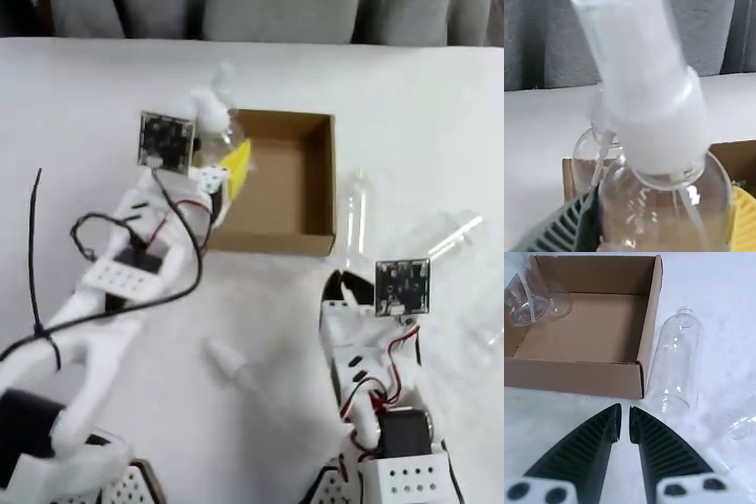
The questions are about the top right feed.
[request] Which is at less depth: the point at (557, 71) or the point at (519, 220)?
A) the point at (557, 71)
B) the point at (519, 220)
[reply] B) the point at (519, 220)
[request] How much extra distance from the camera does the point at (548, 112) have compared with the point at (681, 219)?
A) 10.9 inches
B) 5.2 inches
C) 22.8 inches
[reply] A) 10.9 inches
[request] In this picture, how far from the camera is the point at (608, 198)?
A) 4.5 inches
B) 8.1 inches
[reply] A) 4.5 inches
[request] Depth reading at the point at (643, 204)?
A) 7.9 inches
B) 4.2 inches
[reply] B) 4.2 inches
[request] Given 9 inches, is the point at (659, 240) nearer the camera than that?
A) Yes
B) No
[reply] A) Yes
